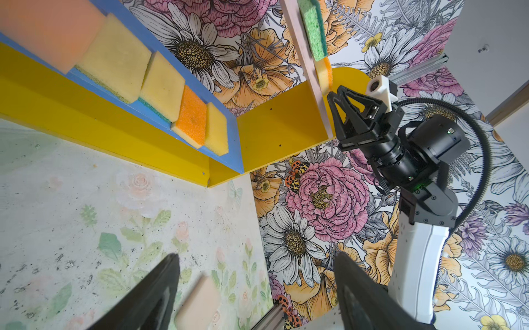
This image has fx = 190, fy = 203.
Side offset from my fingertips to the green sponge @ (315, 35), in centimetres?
Roughly 7.5cm right for the green sponge @ (315, 35).
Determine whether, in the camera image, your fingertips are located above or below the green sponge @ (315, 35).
The fingertips appear below the green sponge @ (315, 35) in the camera image.
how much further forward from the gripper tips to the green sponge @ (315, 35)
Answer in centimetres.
About 20.9cm.
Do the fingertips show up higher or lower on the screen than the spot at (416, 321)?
In the picture, the fingertips appear higher than the spot at (416, 321).
